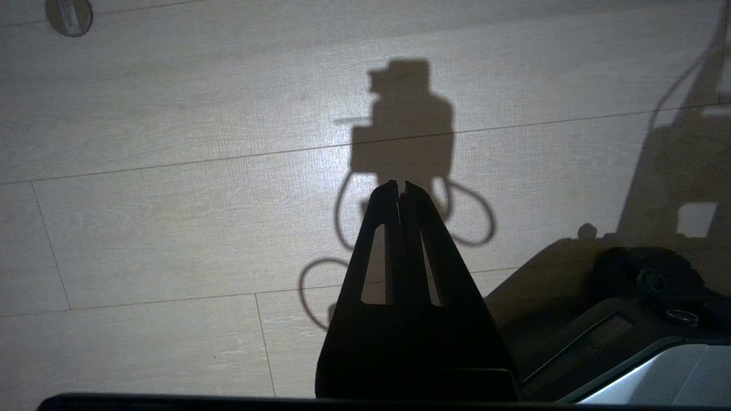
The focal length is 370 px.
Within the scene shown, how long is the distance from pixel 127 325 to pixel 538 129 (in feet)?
2.14

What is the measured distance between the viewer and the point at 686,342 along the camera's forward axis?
276 mm

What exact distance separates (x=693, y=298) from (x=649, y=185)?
0.20 meters

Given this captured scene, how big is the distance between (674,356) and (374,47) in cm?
42.7

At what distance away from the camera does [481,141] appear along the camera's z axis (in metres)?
0.48

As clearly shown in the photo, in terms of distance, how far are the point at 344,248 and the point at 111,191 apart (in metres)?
0.33

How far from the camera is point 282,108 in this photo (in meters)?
0.48

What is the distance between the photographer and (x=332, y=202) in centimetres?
50.7

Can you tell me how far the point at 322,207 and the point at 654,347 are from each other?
1.236 feet

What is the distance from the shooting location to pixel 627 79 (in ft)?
1.52

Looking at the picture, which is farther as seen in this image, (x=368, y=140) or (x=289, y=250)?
(x=289, y=250)

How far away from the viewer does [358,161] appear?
494 mm

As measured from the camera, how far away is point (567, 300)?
1.742 ft

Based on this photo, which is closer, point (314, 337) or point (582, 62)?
point (582, 62)

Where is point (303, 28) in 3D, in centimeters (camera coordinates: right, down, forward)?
(-7.7, -22.7, 45.8)

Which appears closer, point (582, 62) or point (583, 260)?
point (582, 62)

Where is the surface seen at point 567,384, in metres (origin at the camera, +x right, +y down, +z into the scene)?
(0.171, 0.146, 0.311)

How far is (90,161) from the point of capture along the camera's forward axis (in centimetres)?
50.3

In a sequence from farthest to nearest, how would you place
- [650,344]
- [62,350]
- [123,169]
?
1. [62,350]
2. [123,169]
3. [650,344]

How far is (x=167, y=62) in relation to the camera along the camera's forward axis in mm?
471

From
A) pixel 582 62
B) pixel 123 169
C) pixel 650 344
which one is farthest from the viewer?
pixel 123 169

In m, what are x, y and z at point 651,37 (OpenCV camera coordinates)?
(0.353, -0.214, 0.452)

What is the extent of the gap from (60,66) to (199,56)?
0.18 m
